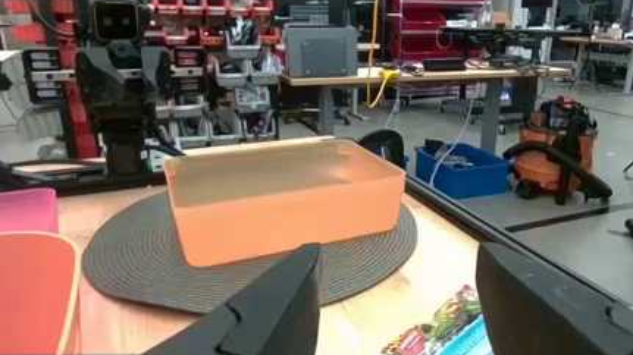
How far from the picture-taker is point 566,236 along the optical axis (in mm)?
2329

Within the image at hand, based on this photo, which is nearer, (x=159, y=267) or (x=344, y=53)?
(x=159, y=267)

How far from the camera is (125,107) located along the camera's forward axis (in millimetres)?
666

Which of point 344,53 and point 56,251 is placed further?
point 344,53

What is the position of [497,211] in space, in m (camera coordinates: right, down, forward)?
(1.044, 0.199, 2.646)

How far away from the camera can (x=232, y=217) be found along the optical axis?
0.465 metres

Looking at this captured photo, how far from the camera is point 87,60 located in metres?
0.493

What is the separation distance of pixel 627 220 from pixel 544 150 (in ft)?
1.903

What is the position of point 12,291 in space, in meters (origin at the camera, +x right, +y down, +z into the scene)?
(-0.181, 0.068, 0.295)

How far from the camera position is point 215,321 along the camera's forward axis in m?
0.068

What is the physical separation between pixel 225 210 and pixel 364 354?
0.191 meters

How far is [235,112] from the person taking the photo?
2.456m

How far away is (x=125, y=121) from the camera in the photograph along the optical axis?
685 mm

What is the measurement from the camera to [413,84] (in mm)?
2610

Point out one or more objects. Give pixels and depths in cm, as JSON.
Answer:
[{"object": "orange bin", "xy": [282, 200], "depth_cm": 47.4}]

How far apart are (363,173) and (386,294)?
0.226 metres

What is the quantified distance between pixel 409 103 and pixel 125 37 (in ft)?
15.276

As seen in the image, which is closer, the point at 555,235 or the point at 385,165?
the point at 385,165
